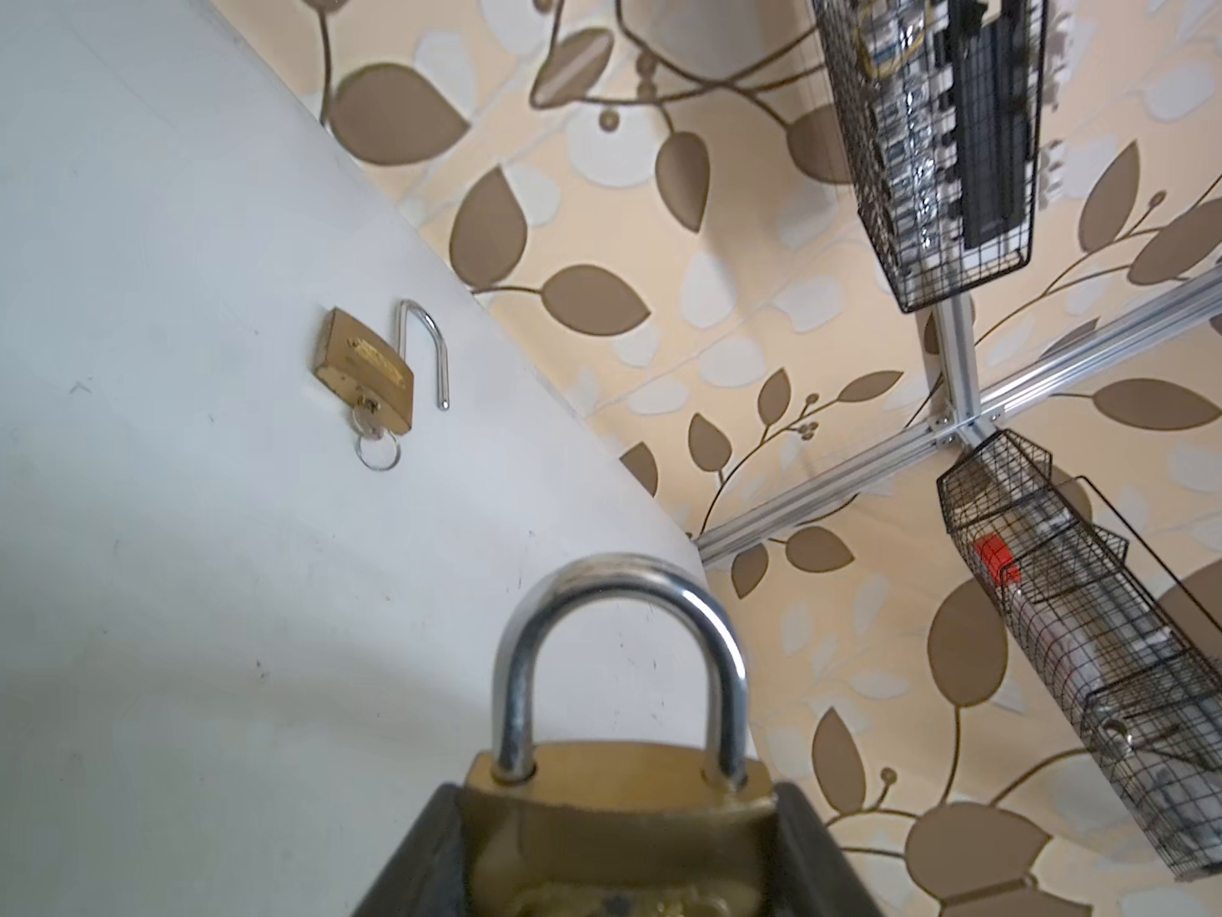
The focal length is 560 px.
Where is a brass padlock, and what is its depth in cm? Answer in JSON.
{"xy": [617, 836], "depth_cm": 7.5}
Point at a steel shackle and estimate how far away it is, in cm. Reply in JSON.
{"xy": [612, 575], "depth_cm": 7.8}
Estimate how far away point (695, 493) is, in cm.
81.0
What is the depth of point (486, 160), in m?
0.47
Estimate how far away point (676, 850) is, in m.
0.08
